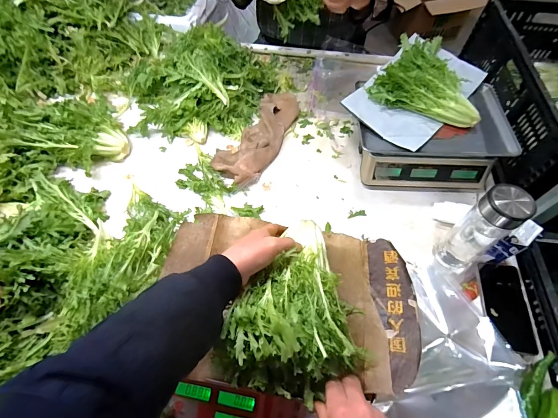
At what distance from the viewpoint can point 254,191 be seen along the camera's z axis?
0.729 meters

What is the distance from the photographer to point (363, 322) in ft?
1.511

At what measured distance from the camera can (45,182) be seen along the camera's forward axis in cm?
66.7

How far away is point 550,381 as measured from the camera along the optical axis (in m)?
0.515

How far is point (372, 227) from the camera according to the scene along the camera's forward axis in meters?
0.687

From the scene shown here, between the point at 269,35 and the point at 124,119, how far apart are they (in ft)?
1.751

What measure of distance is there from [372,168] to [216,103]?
0.436 m

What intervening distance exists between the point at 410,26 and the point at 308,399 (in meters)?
2.785

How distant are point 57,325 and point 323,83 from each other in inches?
35.02

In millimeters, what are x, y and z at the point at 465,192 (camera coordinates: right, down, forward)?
(432, -39, 717)

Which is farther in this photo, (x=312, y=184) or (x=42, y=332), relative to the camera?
(x=312, y=184)

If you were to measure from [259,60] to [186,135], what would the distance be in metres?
0.378

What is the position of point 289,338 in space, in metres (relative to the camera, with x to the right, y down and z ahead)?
(0.013, 0.151, 0.361)

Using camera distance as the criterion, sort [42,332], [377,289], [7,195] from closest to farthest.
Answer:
[377,289] → [42,332] → [7,195]

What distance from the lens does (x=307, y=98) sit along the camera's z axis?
3.014 ft

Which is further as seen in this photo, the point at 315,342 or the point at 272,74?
the point at 272,74

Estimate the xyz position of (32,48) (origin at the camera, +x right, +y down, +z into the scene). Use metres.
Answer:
(-0.650, -0.423, 0.816)

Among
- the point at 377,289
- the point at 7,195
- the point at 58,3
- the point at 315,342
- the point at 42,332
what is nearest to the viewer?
the point at 315,342

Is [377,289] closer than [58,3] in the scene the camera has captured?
Yes

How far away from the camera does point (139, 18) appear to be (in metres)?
1.034

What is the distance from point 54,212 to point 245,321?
0.470 m

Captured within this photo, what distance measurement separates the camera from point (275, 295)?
404 mm

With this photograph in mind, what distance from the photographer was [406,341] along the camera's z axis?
1.413 ft
